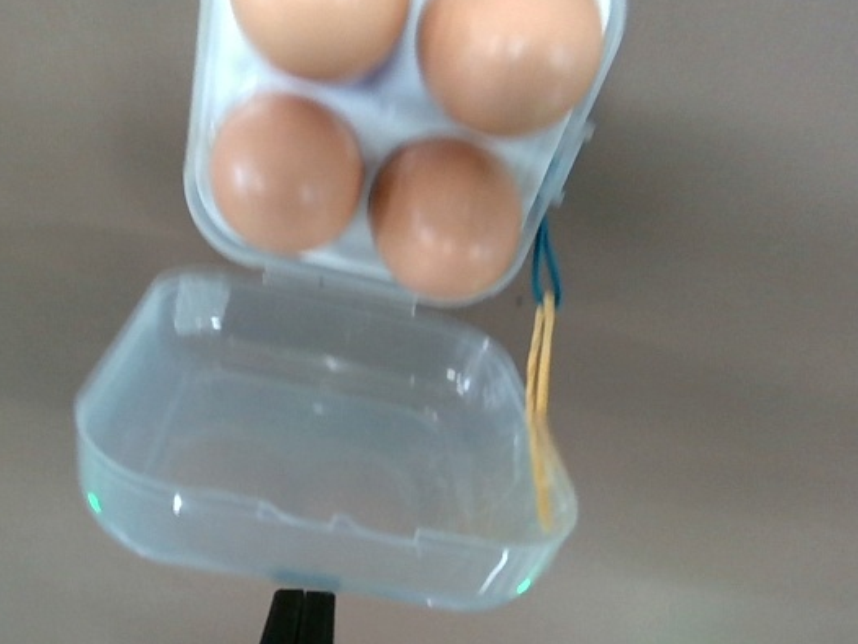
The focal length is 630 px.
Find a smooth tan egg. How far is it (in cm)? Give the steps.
Location: (323, 36)
Edge pixels: (247, 36), (398, 36)
Size in the image = 398 − 247 = 151 px
Real size ≈ 3.4 cm
Distance from the camera = focal length × real size ÷ size in the image = 630 × 3.4 ÷ 151 = 14.2 cm
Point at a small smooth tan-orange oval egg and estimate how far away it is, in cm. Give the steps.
Location: (508, 57)
Edge pixels: (420, 63), (599, 63)
Size in the image = 599 − 420 = 179 px
Real size ≈ 4.1 cm
Distance from the camera = focal length × real size ÷ size in the image = 630 × 4.1 ÷ 179 = 14.4 cm
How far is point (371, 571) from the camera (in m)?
0.148
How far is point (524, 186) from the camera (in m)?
0.174
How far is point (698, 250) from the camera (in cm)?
20.4
